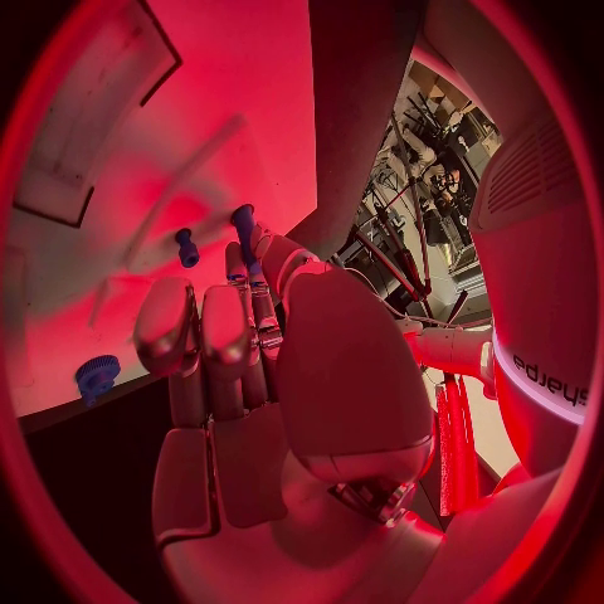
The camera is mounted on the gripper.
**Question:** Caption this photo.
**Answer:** A robot hand reaches toward small blue parts on a table under red light.

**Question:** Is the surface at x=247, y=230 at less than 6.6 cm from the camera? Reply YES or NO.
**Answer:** NO.

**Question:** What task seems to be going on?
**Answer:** The robot hand seems to be picking up or handling small blue parts, perhaps to assemble them.

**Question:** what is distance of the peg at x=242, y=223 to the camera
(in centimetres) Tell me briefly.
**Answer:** Maybe 12.3 cm.

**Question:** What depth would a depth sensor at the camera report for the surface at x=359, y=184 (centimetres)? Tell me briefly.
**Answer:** 26.4 cm from the camera.

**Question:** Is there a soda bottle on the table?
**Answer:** No, there isn't one.

